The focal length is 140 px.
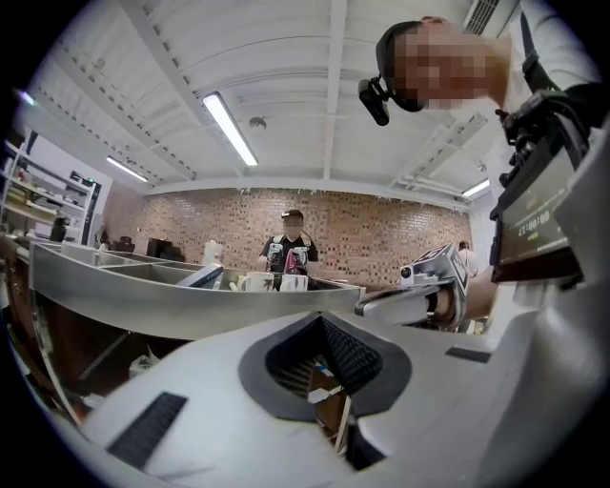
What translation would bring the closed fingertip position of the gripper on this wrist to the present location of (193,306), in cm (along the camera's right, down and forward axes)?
(-17.1, 3.3, 4.8)

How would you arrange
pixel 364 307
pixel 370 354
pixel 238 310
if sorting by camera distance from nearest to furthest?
pixel 370 354, pixel 364 307, pixel 238 310

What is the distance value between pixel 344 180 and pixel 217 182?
7.619 feet

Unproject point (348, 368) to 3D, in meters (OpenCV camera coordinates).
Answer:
(0.023, 0.077, 0.071)

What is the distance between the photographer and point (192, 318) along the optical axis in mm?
153

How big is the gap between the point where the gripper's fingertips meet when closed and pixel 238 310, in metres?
0.151

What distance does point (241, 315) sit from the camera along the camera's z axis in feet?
0.634

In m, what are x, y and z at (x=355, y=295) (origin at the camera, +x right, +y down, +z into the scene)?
(0.109, 0.127, 0.335)

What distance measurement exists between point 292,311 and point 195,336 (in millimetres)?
159

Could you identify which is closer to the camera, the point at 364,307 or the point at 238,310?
the point at 364,307

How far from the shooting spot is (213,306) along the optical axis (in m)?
0.173

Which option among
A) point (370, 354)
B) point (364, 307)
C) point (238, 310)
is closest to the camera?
point (370, 354)

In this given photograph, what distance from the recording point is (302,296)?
0.257m

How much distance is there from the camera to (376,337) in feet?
0.206

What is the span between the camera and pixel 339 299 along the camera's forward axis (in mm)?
306

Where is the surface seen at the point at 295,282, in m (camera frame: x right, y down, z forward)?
(-0.052, 0.126, 0.461)

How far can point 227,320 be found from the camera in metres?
0.181

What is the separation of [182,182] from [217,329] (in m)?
3.637

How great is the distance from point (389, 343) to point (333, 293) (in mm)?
249

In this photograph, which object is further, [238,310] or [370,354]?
[238,310]

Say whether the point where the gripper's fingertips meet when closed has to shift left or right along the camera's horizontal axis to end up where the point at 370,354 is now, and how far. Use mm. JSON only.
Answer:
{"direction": "right", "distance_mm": 20}

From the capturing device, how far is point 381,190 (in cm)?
230.1

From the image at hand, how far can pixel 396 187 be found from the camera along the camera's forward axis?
228.8 cm

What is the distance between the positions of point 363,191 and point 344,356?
2599 mm

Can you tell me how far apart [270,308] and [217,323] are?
0.277 ft
